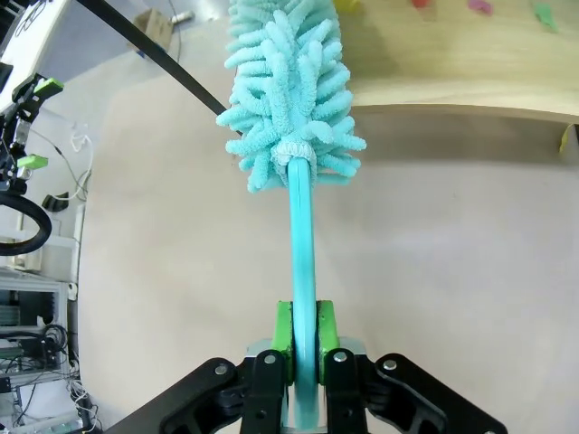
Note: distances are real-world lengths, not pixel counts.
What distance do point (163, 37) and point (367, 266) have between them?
202.4 cm

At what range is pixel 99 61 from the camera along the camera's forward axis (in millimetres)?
2016

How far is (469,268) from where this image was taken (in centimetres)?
32.7

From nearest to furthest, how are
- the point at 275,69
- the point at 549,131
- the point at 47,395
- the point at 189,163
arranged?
the point at 275,69 → the point at 549,131 → the point at 189,163 → the point at 47,395

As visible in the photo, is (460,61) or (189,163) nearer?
(460,61)

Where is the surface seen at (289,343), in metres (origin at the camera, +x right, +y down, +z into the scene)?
(0.001, 0.044, 0.116)

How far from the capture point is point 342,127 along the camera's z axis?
0.482ft

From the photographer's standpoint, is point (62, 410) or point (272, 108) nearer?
point (272, 108)

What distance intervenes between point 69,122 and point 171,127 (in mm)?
2175

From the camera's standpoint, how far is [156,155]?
1.604ft

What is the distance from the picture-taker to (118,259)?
0.487 metres

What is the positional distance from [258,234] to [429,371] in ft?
0.880

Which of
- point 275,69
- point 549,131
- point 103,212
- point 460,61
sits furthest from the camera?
point 103,212

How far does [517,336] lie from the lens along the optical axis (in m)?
0.295

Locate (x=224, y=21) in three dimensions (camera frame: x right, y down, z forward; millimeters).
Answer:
(-377, -1228, 1684)

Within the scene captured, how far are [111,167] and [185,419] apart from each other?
54.7 centimetres

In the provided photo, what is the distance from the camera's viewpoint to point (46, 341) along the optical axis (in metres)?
1.405

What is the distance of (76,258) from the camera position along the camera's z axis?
1.679 meters

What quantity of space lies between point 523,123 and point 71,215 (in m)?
2.221

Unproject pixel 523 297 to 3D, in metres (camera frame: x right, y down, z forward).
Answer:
(0.272, 0.084, 0.299)

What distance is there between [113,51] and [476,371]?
2705mm

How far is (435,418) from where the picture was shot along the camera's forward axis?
3.05 inches

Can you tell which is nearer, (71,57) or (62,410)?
(62,410)
